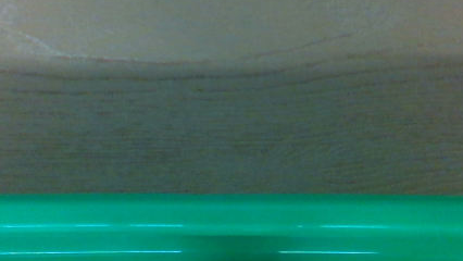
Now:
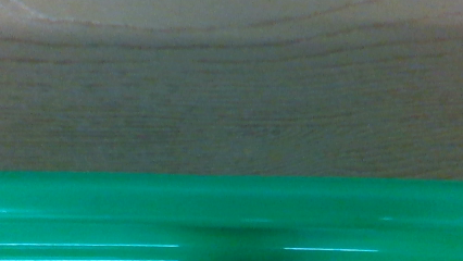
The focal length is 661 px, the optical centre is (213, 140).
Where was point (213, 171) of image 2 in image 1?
[210, 186]
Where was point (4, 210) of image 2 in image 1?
[44, 226]
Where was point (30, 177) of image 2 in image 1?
[63, 200]
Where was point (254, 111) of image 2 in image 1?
[245, 133]
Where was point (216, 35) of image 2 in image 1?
[211, 67]
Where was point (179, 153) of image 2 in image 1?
[181, 171]
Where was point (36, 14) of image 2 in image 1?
[54, 52]
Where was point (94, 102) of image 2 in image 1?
[105, 128]
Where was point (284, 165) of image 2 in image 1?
[272, 180]
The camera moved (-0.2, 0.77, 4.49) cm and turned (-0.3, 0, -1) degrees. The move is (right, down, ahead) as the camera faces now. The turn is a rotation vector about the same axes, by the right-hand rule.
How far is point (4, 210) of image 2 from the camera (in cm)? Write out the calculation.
In image 1: (44, 226)
Lens distortion: small
With the camera's turn undone = (44, 226) rotated by (0.3, 0, 1) degrees = (43, 220)
Disparity in x = 43 − 4 = 39 px
Pixels from centre = 43 − 213 = -170 px
Depth = (focal length × move right − pixels from centre × move ahead) ÷ disparity = (661 × (-0.2) − (-170) × 4.49) ÷ 39 = (-132.2 − (-763.3)) ÷ 39 = 631.1 ÷ 39 = 16.2 cm
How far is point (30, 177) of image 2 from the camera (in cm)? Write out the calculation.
In image 1: (63, 200)
Lens distortion: small
With the camera's turn undone = (63, 200) rotated by (0.3, 0, 1) degrees = (62, 194)
Disparity in x = 62 − 30 = 32 px
Pixels from centre = 62 − 213 = -151 px
Depth = (focal length × move right − pixels from centre × move ahead) ÷ disparity = (661 × (-0.2) − (-151) × 4.49) ÷ 32 = (-132.2 − (-677.99)) ÷ 32 = 545.79 ÷ 32 = 17.1 cm
